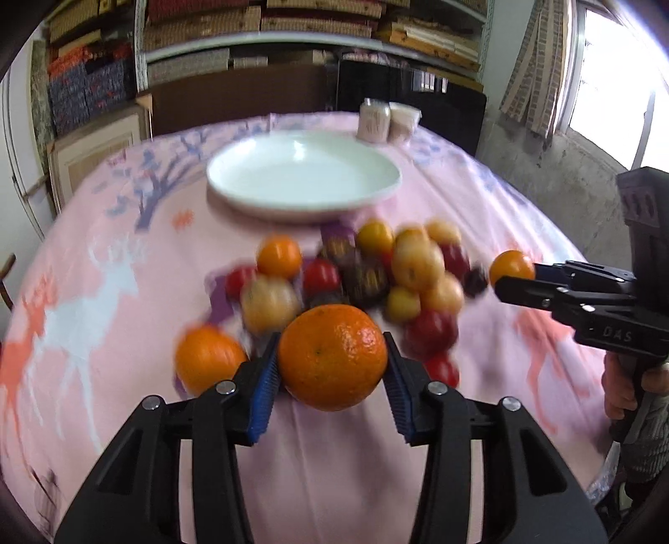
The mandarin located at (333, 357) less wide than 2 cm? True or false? False.
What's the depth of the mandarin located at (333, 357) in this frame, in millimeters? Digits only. 89
